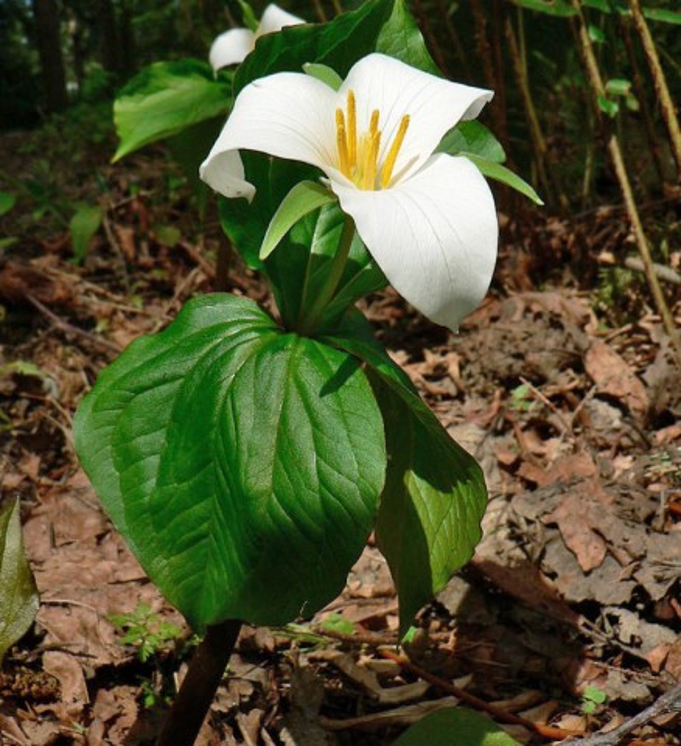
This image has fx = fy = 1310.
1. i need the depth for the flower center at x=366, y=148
approximately 44.4 cm
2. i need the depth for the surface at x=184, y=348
approximately 44.1 cm
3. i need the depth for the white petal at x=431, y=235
approximately 39.2 cm
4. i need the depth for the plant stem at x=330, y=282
approximately 45.2 cm
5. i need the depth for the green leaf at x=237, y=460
approximately 42.0 cm
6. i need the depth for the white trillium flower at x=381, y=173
approximately 44.5 cm
